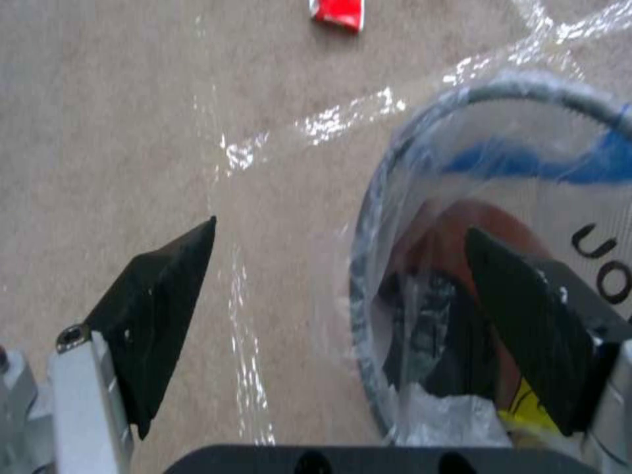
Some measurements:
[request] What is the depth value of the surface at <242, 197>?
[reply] 20.1 inches
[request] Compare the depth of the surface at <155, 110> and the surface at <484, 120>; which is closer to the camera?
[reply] The surface at <484, 120>
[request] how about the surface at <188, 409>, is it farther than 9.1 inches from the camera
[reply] Yes
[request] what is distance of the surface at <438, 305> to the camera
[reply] 16.8 inches
